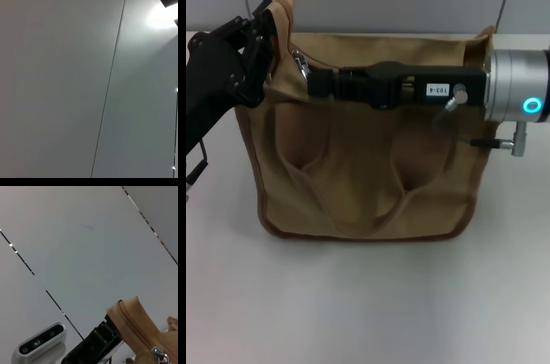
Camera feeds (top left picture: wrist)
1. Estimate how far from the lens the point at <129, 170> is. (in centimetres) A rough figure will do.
71 centimetres
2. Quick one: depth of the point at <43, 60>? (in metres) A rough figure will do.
0.55 metres
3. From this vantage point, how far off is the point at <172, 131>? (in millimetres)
939 millimetres
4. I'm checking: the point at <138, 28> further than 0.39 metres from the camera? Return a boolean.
true
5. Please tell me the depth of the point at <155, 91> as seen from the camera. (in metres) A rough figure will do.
0.88 metres
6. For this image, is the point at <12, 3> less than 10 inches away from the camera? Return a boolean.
false
